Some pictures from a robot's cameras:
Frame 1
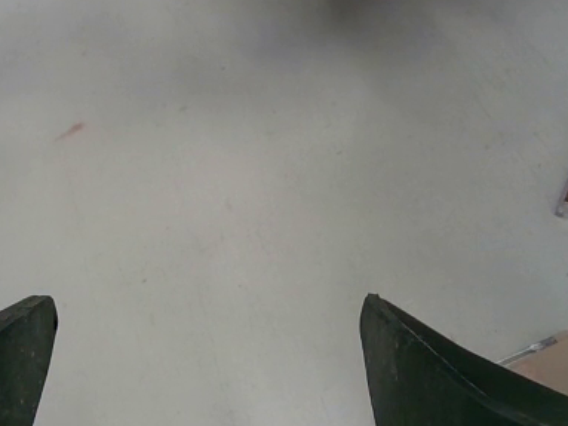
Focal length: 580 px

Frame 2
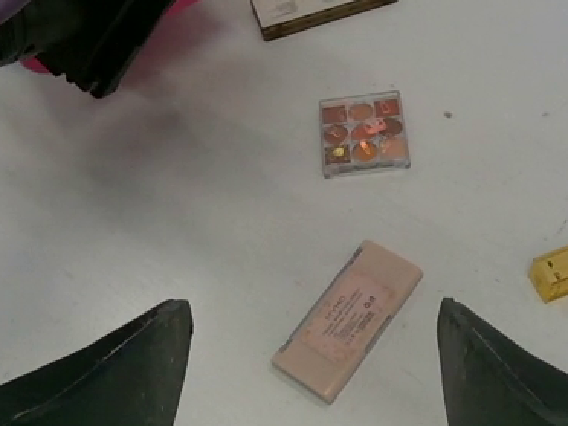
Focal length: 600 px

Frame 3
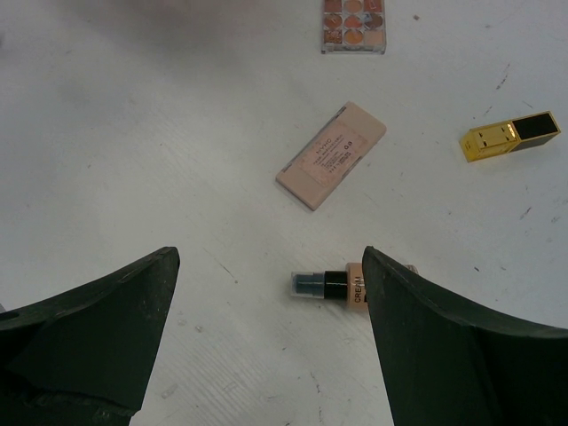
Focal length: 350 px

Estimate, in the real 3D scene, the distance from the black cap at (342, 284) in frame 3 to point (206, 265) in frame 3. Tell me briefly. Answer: I get 0.118 meters.
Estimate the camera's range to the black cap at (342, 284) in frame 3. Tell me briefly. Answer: About 0.262 meters.
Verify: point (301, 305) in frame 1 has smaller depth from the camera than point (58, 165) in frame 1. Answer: yes
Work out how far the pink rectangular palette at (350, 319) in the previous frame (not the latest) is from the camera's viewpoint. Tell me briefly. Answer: 0.373 meters or so.
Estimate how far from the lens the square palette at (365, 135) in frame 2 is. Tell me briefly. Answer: The depth is 0.462 meters.
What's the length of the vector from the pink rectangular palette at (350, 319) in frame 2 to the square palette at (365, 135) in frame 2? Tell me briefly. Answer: Approximately 0.156 meters.
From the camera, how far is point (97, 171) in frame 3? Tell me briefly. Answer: That's 0.332 meters.
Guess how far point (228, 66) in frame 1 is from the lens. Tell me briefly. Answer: Estimated at 0.466 meters.
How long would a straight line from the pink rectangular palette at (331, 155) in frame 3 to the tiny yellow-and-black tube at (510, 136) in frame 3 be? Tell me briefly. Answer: approx 0.155 meters
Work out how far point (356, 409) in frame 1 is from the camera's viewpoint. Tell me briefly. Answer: About 0.317 meters.
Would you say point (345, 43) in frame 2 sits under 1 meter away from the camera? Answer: yes
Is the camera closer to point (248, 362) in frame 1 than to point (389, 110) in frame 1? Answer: yes
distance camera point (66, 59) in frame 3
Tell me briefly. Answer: Around 0.373 meters.
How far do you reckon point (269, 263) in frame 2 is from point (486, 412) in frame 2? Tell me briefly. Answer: My estimate is 0.325 meters.
